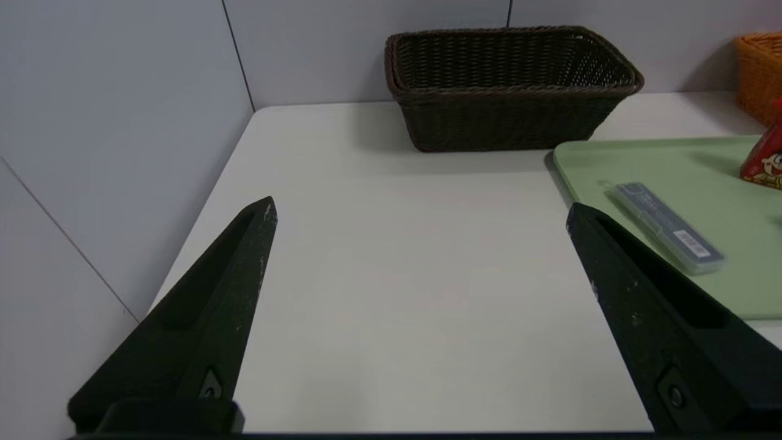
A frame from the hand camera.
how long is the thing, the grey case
12.4 centimetres

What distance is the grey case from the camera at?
38.2 centimetres

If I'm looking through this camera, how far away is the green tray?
48.9 centimetres

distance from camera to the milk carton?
43.5 centimetres

